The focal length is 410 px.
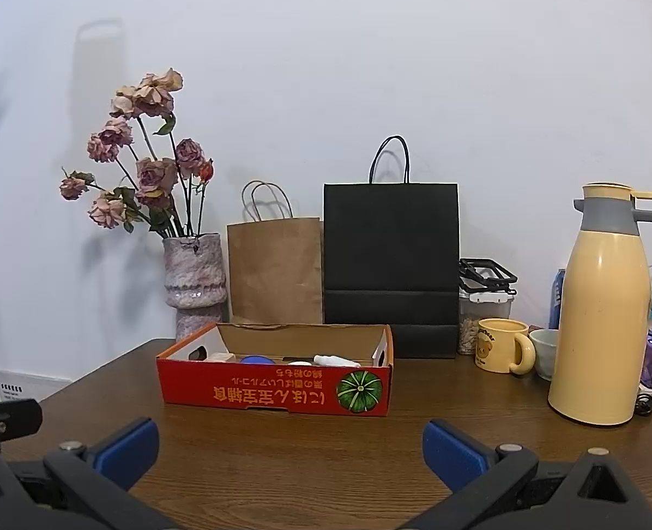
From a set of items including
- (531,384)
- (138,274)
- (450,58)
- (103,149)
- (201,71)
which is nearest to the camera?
(531,384)

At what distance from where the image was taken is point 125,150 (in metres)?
0.909

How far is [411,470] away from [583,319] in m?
0.292

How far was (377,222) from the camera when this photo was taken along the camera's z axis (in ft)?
2.444

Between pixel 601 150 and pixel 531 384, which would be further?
pixel 601 150

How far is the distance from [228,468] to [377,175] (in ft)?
2.138

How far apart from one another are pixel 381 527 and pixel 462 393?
32.0cm

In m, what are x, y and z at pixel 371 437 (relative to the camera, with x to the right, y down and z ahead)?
(0.056, 0.200, 0.443)

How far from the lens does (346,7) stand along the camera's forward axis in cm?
80.7

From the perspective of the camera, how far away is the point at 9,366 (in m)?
1.045

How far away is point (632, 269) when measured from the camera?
0.404 meters

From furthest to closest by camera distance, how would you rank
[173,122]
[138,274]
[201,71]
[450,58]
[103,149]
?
[138,274] → [201,71] → [450,58] → [103,149] → [173,122]

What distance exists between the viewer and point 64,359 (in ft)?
3.284

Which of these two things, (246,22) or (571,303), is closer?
(571,303)

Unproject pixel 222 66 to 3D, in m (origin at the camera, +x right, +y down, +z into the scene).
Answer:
(-0.231, -0.479, 0.858)

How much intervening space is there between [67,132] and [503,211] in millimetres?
1128

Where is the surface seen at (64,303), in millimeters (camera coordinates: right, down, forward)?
(-743, 88, 981)

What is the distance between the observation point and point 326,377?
1.635ft

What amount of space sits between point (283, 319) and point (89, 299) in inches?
22.67

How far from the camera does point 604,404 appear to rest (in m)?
0.413

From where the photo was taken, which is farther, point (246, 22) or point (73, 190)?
point (246, 22)

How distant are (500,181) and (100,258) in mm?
988

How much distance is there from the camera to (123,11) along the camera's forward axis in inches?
34.34
